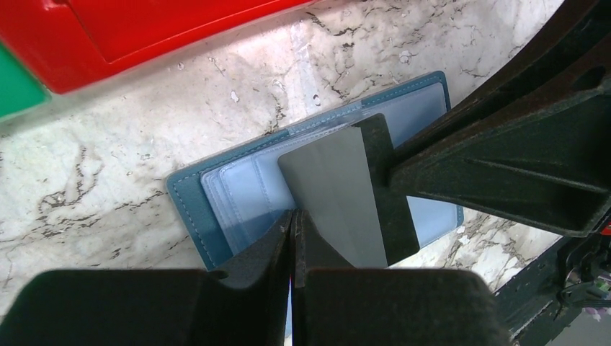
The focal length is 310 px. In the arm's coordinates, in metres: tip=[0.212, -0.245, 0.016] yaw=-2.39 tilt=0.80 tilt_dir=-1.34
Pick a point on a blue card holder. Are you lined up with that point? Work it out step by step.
Blue card holder: at (202, 185)
Where the gripper would land if lowered vertically: (285, 210)
Error right in the picture ≈ -0.040 m
Error up in the picture ≈ 0.018 m
Picture right, in the arm's axes = (cos(yaw), sin(yaw)) = (cos(-2.39), sin(-2.39)) = (-0.731, -0.683)
Picture up, in the arm's axes = (-sin(yaw), cos(yaw)) = (0.683, -0.731)
Move = error right * picture right + error up * picture up = -0.040 * (-0.731, -0.683) + 0.018 * (0.683, -0.731) = (0.042, 0.014) m
Target = tip + move = (0.212, -0.245) + (0.042, 0.014) = (0.254, -0.231) m
Length of the move = sqrt(0.042^2 + 0.014^2) = 0.044 m
Lined up (within 0.02 m)? 0.044 >= 0.02, so no
